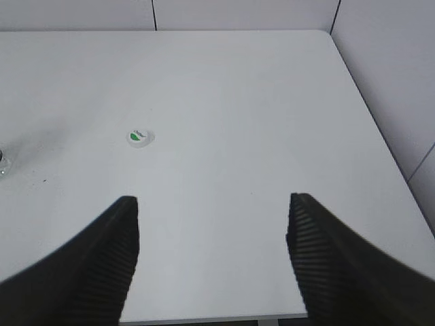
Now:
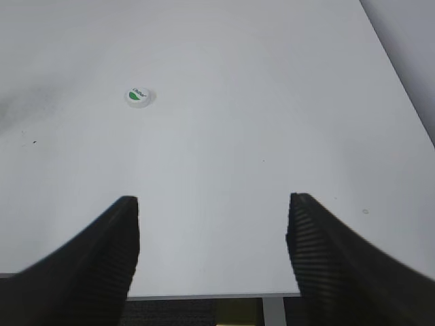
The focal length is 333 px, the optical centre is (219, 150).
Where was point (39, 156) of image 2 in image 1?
[49, 194]
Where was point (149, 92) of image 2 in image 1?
[149, 132]
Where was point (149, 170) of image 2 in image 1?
[150, 204]
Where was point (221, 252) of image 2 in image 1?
[218, 278]
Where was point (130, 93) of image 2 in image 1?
[131, 134]
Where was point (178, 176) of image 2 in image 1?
[176, 209]
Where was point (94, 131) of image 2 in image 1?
[98, 170]
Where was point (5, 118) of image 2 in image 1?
[16, 160]
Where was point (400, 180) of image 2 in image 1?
[377, 207]
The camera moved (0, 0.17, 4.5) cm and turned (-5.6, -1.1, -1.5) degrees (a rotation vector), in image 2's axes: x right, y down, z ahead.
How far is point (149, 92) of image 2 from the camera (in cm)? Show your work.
Same point in image 1: (149, 132)
Lens distortion: small
With the camera's turn undone = (149, 132) rotated by (5.6, 1.1, 1.5) degrees = (156, 97)
Disparity in x = 156 - 149 = 7 px, too small to triangulate
Estimated depth ≈ 47.0 cm
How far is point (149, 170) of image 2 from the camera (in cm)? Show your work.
Same point in image 1: (150, 204)
Lens distortion: small
With the camera's turn undone = (150, 204) rotated by (5.6, 1.1, 1.5) degrees = (156, 169)
Disparity in x = 156 - 149 = 7 px, too small to triangulate
Estimated depth ≈ 40.0 cm
